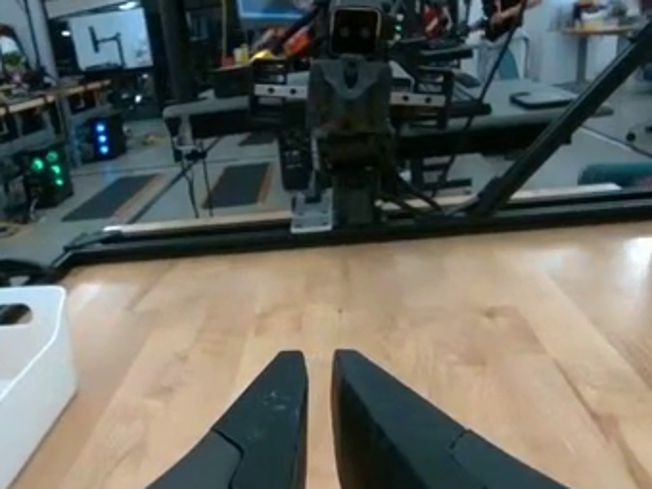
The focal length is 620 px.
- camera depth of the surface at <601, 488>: 0.338 m.
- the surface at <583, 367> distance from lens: 0.457 m.
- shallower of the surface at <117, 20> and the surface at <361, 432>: The surface at <361, 432>.
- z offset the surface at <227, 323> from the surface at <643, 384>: 0.145 m.
